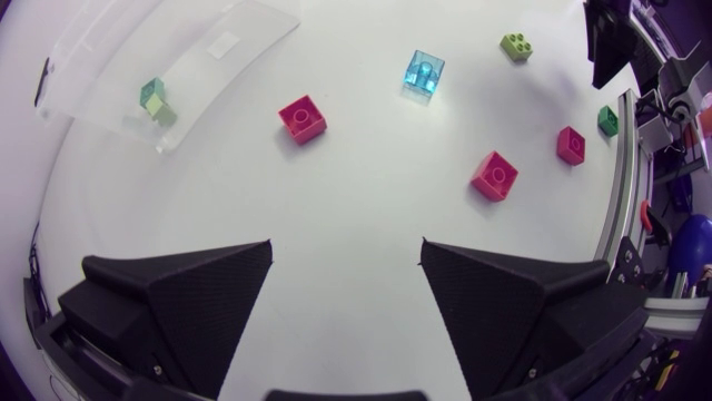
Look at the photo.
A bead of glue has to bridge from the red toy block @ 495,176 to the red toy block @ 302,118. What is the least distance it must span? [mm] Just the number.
136
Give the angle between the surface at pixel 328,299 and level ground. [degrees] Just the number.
0
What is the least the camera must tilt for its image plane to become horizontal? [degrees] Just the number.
9
